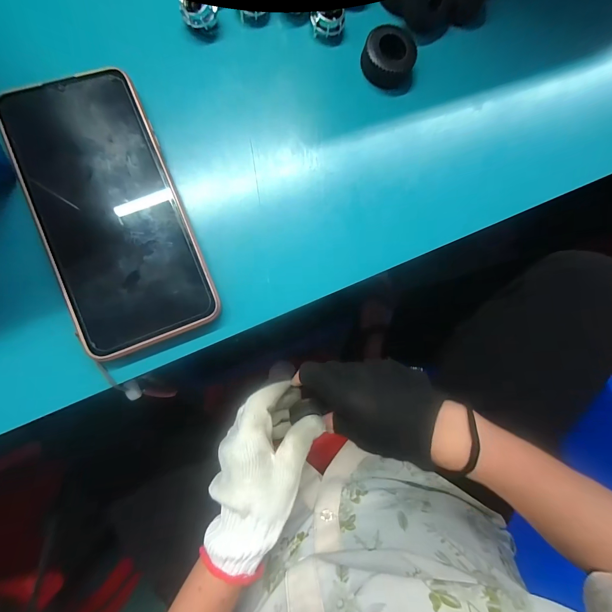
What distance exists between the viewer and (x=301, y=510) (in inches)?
12.61

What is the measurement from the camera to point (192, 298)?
0.185 metres

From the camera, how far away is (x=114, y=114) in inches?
7.52

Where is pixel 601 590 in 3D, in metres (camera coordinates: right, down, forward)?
(0.203, 0.195, 0.213)

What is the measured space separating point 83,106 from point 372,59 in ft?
0.644

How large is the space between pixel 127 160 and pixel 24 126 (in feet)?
0.199

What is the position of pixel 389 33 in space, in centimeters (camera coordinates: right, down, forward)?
(6.0, -19.5, 22.3)

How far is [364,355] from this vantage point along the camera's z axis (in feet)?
1.981

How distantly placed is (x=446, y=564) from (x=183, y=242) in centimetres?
33.7

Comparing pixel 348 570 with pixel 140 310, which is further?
pixel 348 570

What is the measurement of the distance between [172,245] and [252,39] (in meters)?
0.170

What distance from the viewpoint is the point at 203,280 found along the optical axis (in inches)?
7.33

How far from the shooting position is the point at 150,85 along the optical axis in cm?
21.2

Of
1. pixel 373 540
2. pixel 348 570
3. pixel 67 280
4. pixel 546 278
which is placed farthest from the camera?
pixel 546 278

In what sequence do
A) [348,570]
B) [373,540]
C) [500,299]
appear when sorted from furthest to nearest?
[500,299], [373,540], [348,570]

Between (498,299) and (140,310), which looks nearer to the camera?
(140,310)

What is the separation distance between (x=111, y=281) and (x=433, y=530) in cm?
33.7

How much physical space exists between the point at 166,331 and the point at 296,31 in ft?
0.783

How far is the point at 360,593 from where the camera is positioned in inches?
8.23

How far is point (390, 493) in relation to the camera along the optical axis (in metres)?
0.318

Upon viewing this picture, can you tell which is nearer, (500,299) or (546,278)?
(546,278)

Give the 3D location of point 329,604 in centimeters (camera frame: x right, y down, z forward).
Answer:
(1.6, 20.2, 21.0)

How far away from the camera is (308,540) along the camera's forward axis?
0.285 metres
